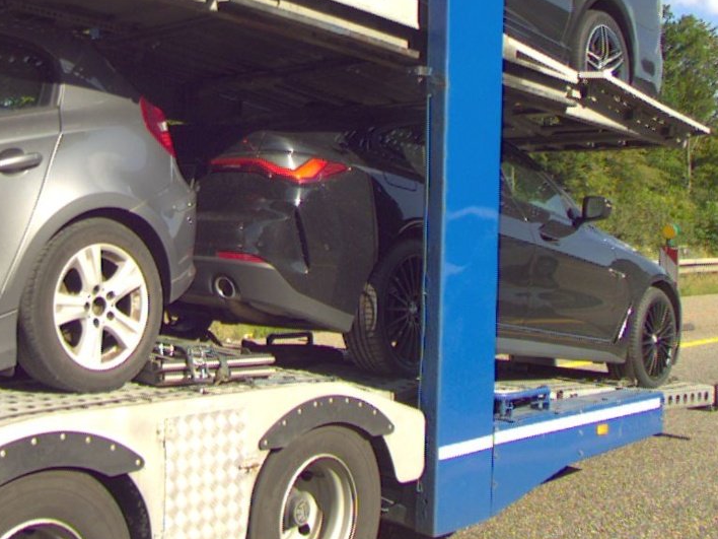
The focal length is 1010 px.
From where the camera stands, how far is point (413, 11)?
457cm

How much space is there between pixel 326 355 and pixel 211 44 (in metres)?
1.77

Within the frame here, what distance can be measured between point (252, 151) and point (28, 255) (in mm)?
1619

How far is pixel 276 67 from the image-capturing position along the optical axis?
19.8 ft

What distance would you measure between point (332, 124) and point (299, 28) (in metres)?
0.87

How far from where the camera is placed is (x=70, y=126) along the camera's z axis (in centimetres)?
349

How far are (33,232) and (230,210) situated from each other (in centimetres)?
144

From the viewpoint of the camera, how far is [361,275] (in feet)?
15.3

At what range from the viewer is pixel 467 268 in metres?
4.69

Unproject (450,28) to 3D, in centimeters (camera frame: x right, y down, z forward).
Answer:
(39, -103, 463)

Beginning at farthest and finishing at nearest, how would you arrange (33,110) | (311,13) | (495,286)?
(495,286)
(311,13)
(33,110)

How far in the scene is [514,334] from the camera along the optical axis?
484cm

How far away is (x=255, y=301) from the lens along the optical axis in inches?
179

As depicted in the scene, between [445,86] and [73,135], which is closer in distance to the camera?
[73,135]

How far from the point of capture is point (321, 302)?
182 inches

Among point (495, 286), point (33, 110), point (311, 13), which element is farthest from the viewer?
point (495, 286)

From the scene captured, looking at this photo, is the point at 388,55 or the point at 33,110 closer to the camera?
the point at 33,110

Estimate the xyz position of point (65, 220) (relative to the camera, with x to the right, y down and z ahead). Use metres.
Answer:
(-0.99, -0.16, 3.33)

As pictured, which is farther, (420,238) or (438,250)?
(420,238)

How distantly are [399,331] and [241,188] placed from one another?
0.99 metres

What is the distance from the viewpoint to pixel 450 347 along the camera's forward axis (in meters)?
4.63

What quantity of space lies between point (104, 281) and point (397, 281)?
64.0 inches

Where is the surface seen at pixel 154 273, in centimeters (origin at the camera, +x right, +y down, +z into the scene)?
(-75, 2, 369)
